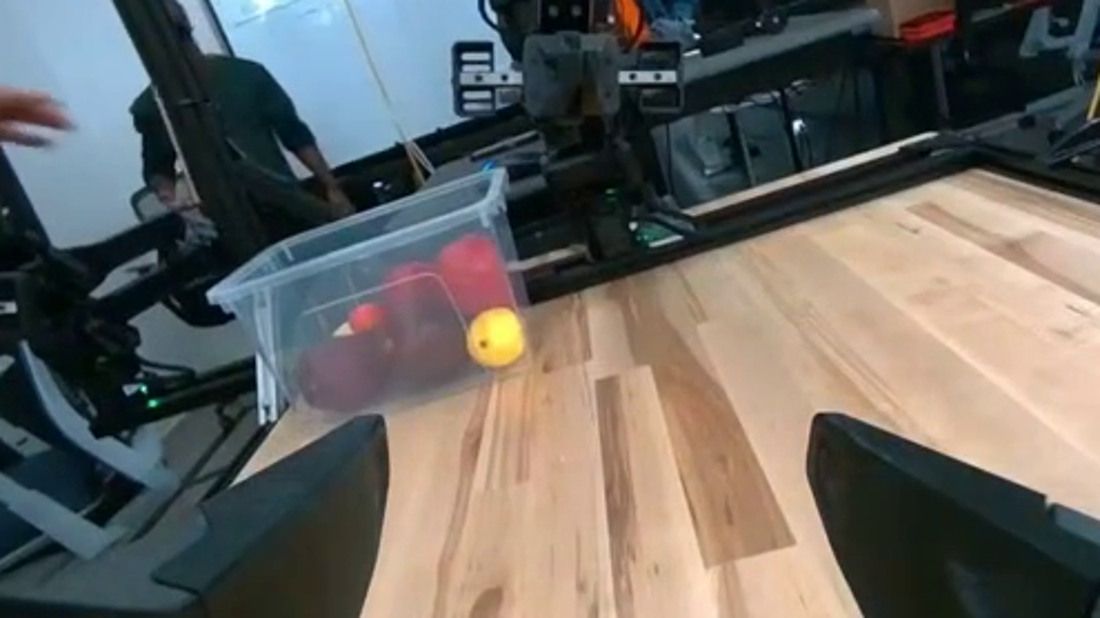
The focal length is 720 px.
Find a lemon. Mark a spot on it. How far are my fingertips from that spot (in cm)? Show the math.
Where the fingertips would meet: pixel (615, 445), depth: about 10.9 cm
Lemon: pixel (492, 336), depth: about 61.9 cm
Ahead = object depth - fingertip depth = 61.9 - 10.9 = 51.0 cm
Right of the fingertips: about -5.6 cm
Down from the fingertips: about -0.6 cm
Total distance = sqrt(ahead^2 + right^2 + down^2) = sqrt(51.0^2 + (-5.6)^2 + (-0.6)^2) = 51.3 cm
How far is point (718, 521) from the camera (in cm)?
36.8
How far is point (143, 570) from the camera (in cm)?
6.2
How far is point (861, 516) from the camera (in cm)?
9.2
